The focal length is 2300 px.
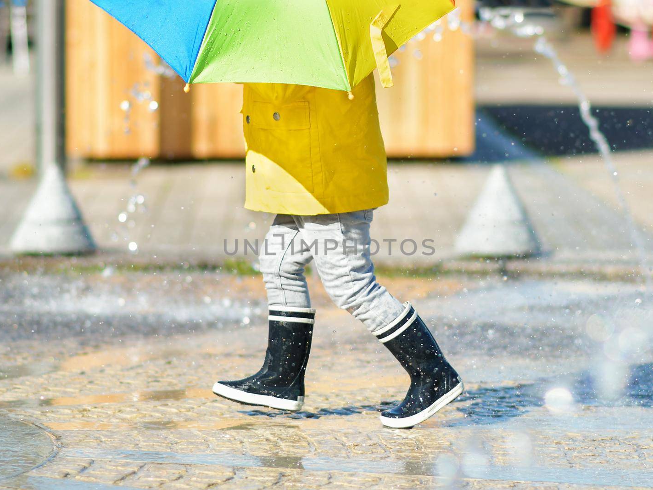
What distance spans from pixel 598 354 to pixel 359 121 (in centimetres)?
310

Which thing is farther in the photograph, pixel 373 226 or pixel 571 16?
pixel 571 16

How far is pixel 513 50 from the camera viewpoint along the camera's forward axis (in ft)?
185

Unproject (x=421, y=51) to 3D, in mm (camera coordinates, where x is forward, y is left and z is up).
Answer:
(22625, -933, 1903)

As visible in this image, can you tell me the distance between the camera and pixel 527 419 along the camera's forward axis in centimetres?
854

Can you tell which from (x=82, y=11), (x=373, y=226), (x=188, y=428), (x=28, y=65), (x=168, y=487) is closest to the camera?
(x=168, y=487)

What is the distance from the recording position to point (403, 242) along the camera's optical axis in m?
15.4

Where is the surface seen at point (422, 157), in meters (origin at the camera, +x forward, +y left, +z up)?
(23.25, -0.97, 0.88)

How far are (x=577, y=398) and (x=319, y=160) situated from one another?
1906 millimetres

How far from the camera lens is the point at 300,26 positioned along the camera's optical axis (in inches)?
286

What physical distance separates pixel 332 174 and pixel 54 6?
10.7 metres

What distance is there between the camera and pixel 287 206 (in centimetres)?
794

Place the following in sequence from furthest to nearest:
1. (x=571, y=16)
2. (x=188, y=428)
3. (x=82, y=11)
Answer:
(x=571, y=16) > (x=82, y=11) > (x=188, y=428)

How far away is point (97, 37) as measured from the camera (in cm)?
2211

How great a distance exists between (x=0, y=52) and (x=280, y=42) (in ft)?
118

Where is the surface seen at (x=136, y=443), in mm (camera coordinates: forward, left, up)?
(7746, 639, -667)

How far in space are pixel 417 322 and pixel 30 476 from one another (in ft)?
5.78

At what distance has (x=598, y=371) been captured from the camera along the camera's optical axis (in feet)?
32.9

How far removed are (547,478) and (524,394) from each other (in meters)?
2.17

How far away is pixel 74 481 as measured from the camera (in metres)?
6.85

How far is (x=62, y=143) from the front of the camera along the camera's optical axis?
18.7m

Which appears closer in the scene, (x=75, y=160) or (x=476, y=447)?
(x=476, y=447)
